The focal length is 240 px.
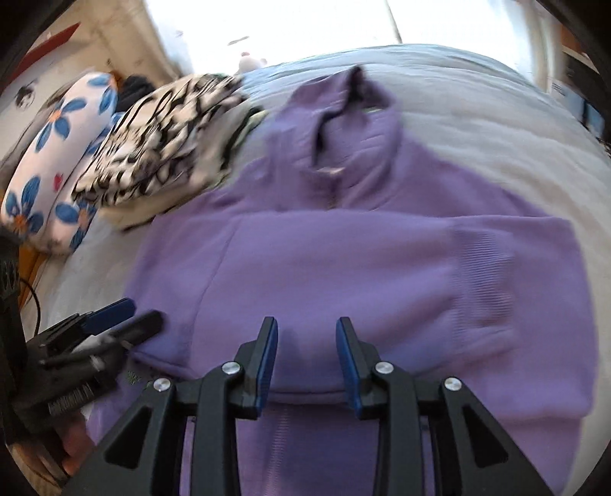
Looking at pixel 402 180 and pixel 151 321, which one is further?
pixel 402 180

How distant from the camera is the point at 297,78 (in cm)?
48.7

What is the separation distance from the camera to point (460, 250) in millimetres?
139

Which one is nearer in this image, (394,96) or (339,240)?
(339,240)

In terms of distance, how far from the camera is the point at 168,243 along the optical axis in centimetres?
25.4

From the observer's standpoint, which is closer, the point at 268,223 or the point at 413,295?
the point at 413,295

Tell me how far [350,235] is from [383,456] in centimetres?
14.7

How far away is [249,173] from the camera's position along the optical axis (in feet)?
0.845

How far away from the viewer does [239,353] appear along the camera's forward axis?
0.305ft

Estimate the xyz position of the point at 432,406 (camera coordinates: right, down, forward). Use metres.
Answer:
(0.044, 0.050, 0.061)

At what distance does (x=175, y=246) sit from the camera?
0.809 ft

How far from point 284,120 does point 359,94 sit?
0.129 meters

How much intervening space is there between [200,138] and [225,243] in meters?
0.173

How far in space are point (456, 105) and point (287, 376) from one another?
1.508 feet

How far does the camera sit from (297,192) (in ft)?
0.757

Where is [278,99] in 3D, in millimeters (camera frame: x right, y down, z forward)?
(-62, -366, 425)

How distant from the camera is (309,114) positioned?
0.260 m

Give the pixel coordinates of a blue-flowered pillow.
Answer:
(57,152)
